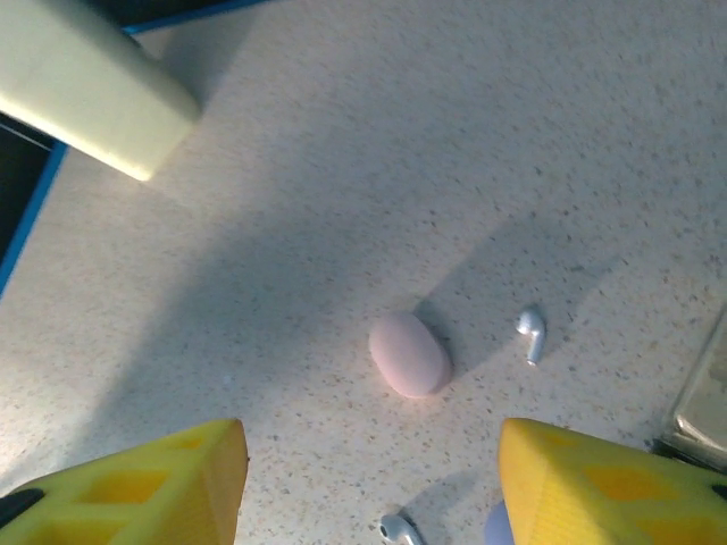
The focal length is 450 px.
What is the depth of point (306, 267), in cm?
37.3
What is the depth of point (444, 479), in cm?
27.1
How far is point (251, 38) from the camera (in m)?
0.517
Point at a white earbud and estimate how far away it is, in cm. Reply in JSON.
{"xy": [532, 333], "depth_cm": 26.9}
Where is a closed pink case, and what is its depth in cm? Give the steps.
Pixel: (409, 354)
Endpoints: (377, 320), (437, 391)
Size in the image = √((437 − 377)² + (391 − 320)²) = 93 px
Physical size ≈ 6.0 cm
Distance = focal length × physical size ÷ size in the image = 450 × 6.0 ÷ 93 = 29.0 cm
